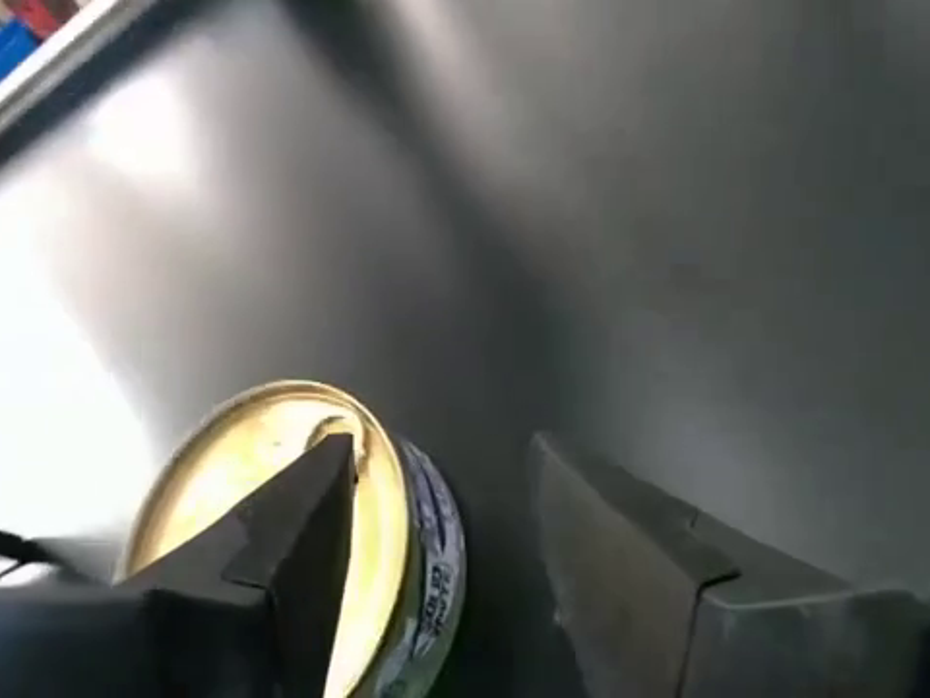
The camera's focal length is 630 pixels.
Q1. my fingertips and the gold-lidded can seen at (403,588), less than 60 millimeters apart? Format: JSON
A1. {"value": true}

